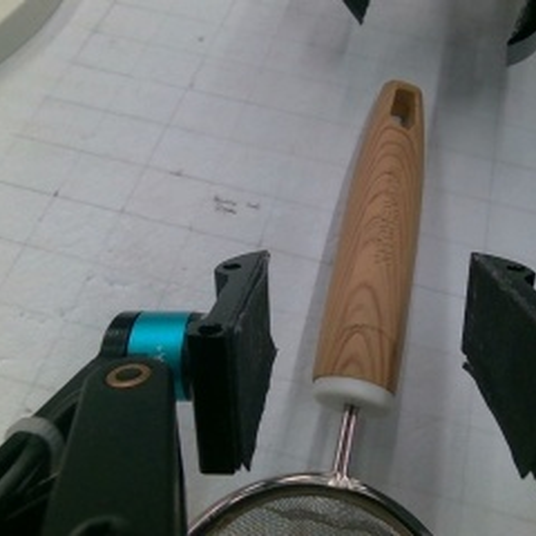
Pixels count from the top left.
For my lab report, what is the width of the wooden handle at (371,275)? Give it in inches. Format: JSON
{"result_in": 0.8}

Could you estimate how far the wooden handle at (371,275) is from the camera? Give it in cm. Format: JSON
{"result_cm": 12.7}

